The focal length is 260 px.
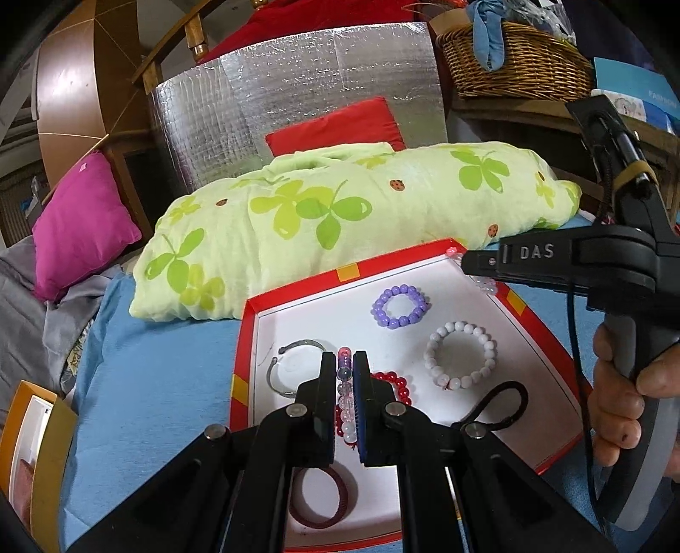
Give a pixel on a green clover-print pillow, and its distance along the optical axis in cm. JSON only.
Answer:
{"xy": [340, 221], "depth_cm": 30.2}

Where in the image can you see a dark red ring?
[322, 498]

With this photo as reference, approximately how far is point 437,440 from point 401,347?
167 mm

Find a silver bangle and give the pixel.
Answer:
[293,370]

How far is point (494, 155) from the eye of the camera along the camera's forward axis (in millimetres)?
314

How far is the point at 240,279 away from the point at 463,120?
99.6 centimetres

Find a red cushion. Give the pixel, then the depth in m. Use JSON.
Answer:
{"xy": [335, 127], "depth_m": 0.691}

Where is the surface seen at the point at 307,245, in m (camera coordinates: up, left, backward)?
(0.055, 0.039, -0.305)

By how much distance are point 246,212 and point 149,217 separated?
62.8 cm

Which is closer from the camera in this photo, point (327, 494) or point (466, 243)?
point (327, 494)

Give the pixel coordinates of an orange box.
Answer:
(43, 446)

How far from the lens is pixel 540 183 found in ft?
1.000

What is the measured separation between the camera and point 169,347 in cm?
31.4

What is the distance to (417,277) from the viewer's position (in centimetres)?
29.4

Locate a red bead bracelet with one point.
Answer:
(399, 387)

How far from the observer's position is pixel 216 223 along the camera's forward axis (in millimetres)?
315

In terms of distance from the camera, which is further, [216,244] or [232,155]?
[232,155]

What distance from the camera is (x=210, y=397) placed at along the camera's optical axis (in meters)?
0.231

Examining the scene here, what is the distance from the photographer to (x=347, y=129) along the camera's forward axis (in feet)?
2.269

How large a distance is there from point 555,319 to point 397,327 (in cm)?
17.6

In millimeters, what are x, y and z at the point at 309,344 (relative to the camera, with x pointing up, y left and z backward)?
(-51, 30, -255)

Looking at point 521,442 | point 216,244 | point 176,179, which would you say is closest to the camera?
point 521,442

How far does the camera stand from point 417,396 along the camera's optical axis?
0.607 ft
